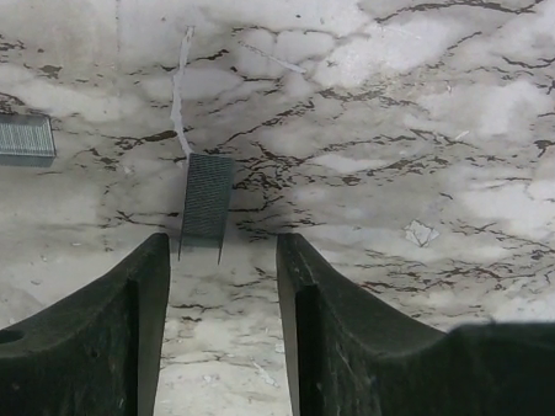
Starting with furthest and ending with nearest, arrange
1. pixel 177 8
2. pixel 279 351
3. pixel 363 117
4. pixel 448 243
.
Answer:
pixel 279 351 → pixel 448 243 → pixel 363 117 → pixel 177 8

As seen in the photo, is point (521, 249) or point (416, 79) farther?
point (521, 249)

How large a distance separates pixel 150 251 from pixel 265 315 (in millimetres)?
65

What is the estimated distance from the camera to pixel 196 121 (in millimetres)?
127

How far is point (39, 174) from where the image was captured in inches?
5.22

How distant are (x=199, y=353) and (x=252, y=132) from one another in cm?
9.6

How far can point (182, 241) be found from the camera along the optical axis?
5.96 inches

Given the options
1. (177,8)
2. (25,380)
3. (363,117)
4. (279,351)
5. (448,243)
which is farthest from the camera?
(279,351)

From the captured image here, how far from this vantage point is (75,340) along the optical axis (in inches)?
2.80

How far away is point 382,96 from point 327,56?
0.062 feet

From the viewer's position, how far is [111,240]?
0.149 m

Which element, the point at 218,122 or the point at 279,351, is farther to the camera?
the point at 279,351

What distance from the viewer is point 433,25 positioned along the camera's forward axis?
11.6 cm

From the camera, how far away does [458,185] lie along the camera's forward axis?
14.6 cm

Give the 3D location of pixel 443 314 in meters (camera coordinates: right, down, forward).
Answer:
(0.060, 0.038, 0.181)

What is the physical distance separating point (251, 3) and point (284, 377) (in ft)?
0.475

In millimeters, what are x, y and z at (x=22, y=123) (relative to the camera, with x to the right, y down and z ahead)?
(-68, -22, 123)

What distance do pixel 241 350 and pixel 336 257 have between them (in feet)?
0.183

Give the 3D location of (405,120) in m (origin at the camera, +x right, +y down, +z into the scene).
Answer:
(0.034, -0.024, 0.131)

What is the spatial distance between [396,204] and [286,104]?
48 mm

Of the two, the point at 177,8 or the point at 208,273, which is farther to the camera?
the point at 208,273

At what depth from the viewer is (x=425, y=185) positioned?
0.145m

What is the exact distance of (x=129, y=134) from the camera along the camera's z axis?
0.128m
